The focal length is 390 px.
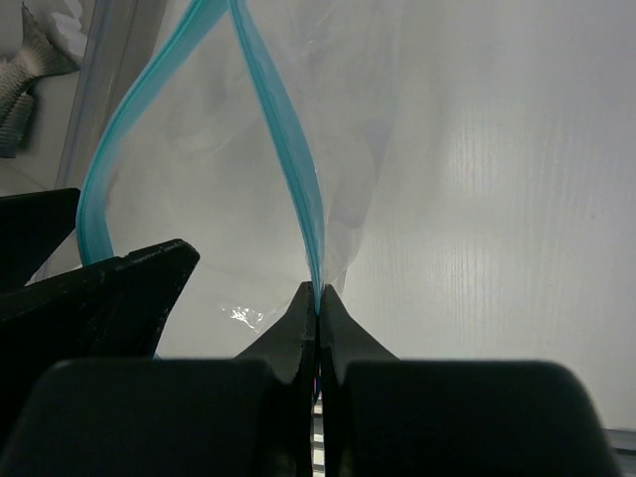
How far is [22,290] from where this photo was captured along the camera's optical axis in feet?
0.372

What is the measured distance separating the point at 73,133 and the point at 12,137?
0.207 ft

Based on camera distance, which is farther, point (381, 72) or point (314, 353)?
point (381, 72)

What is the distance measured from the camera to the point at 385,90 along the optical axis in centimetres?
27.4

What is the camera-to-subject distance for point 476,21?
0.815 ft

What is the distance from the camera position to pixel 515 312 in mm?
296

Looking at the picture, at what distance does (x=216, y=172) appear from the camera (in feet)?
1.080

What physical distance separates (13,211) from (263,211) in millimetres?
175

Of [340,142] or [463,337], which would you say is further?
[463,337]

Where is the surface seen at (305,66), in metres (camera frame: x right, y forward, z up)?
(-0.012, 0.281, 0.128)

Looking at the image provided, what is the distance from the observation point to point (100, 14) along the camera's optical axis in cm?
31.4

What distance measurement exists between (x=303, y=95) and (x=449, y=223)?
0.143 m

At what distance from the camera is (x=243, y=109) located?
0.307m

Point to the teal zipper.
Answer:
[288, 149]

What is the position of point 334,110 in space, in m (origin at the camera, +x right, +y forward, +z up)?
(0.009, 0.286, 0.097)

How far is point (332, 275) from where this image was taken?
1.051 feet

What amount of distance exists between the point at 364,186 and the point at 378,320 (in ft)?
0.375

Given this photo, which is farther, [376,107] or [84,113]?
[84,113]
